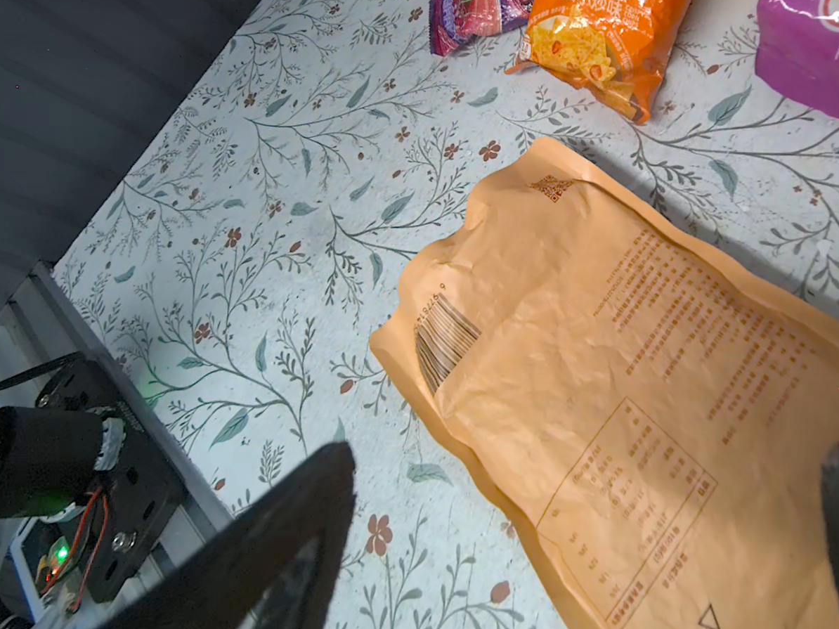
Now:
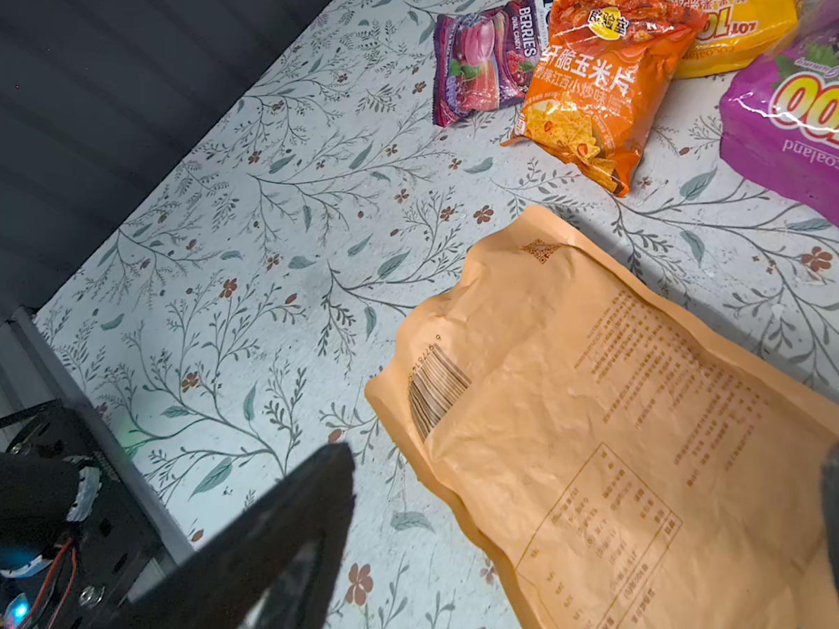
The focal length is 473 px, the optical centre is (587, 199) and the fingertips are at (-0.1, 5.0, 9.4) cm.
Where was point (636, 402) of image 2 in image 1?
[663, 352]
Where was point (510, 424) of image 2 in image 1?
[525, 377]
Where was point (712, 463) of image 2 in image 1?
[751, 419]
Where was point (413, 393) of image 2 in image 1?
[420, 345]
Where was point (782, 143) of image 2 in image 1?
[834, 49]
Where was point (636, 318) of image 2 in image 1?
[661, 259]
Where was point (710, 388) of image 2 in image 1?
[747, 336]
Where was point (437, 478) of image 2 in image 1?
[450, 433]
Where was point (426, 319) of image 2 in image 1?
[428, 267]
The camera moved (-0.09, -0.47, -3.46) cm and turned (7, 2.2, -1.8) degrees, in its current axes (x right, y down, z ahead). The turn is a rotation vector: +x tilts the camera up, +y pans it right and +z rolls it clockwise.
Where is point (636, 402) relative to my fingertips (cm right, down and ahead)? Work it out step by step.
Match in image 1: (663, 352)
Lens distortion: small, but non-square pixels can throw off triangulation
Estimated depth ≈ 24.9 cm
Right of the camera ≈ 2.6 cm
Down from the camera ≈ 10.0 cm
From the fingertips = (right, down, depth) - fingertips = (2.6, 10.0, 24.9) - (-0.1, 5.0, 9.4) = (2.7, 5.0, 15.5) cm
Would the fingertips close on that exact spot? no
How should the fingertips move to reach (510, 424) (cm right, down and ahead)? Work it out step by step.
Match in image 1: (525, 377)
Lens distortion: small, but non-square pixels can throw off triangulation
Estimated depth ≈ 25.8 cm
Right of the camera ≈ -4.2 cm
Down from the camera ≈ 11.5 cm
From the fingertips = (right, down, depth) - fingertips = (-4.2, 11.5, 25.8) - (-0.1, 5.0, 9.4) = (-4.1, 6.5, 16.4) cm
Would the fingertips close on that exact spot? no
